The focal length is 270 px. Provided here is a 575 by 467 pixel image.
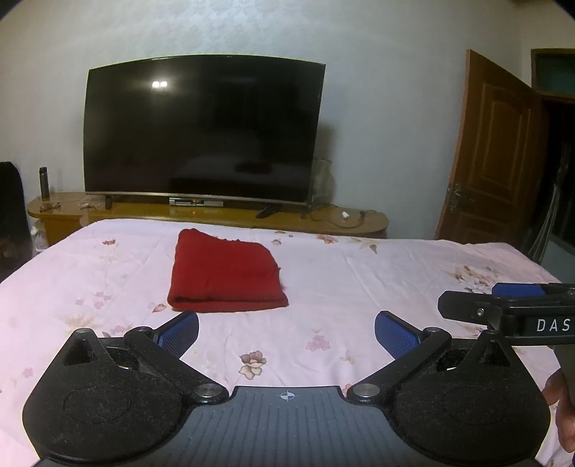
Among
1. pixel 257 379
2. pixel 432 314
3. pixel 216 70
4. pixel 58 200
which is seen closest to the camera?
pixel 257 379

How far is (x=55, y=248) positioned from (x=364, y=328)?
683mm

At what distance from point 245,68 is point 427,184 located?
4.140 ft

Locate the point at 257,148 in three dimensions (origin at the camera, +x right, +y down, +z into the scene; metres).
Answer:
(-0.138, -0.429, 1.159)

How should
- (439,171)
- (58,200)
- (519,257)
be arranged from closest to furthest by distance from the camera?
(519,257)
(58,200)
(439,171)

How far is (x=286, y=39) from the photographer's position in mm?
1157

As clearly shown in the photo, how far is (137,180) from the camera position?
3.792 ft

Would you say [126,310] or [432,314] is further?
[432,314]

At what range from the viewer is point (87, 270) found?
1.405 feet

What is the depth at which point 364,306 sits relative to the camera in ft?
1.547

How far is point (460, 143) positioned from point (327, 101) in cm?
85.0

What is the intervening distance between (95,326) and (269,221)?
3.018ft

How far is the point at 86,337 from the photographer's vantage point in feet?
0.240

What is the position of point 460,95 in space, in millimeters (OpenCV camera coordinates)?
(1126, -974, 1302)

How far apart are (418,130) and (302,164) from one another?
813mm

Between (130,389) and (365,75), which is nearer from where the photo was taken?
(130,389)

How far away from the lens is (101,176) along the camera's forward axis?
44.05 inches

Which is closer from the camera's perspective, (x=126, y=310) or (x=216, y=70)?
(x=126, y=310)

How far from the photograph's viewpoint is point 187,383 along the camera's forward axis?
0.064 metres

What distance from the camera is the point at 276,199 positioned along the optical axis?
126.1cm

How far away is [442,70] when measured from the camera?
1233 millimetres

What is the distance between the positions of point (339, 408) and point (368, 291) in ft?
1.616

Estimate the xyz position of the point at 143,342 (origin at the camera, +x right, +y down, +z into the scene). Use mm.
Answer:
(-51, 35, 83)
